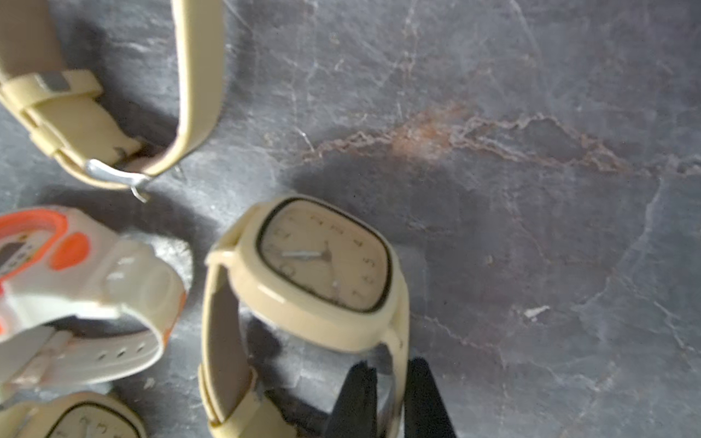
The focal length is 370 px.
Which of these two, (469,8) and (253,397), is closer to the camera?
(469,8)

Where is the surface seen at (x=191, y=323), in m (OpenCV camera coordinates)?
(-0.044, 0.027, 0.111)

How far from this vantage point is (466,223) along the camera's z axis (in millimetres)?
93

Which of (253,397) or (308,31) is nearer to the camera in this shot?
(308,31)

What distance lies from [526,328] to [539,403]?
0.079 ft

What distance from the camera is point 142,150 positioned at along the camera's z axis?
9.5cm

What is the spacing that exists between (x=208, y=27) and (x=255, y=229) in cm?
3.9

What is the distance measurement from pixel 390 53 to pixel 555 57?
0.04 m

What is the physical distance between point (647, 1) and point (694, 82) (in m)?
0.02

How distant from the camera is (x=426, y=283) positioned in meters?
0.10

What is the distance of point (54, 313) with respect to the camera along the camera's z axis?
0.08 metres

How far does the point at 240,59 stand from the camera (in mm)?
87

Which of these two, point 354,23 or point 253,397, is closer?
point 354,23

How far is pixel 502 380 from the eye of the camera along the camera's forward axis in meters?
0.11

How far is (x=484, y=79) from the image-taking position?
82mm

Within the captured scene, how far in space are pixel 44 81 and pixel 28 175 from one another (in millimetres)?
34

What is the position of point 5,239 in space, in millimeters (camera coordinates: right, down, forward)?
(-77, 4, 91)

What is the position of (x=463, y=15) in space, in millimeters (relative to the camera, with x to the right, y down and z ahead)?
(26, -44, 79)

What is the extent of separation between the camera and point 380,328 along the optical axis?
0.249 ft

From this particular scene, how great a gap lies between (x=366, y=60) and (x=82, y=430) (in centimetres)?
11.4

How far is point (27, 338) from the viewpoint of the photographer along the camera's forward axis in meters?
0.11
